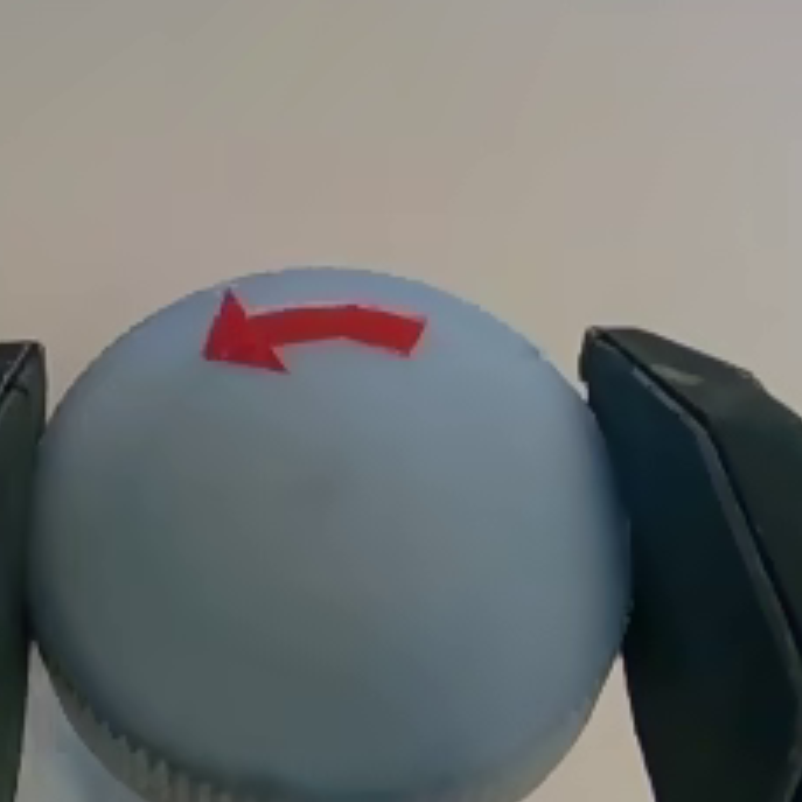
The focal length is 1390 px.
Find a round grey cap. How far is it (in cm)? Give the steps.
Location: (323, 548)
Edge pixels: (33, 565), (628, 565)
Apparent size = 628 - 33 = 595 px
Actual size: about 4.8 cm
Distance = focal length * actual size / apparent size = 1390 * 4.8 / 595 = 11.2 cm
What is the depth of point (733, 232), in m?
0.40
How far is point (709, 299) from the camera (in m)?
0.38
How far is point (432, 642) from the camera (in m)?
0.10
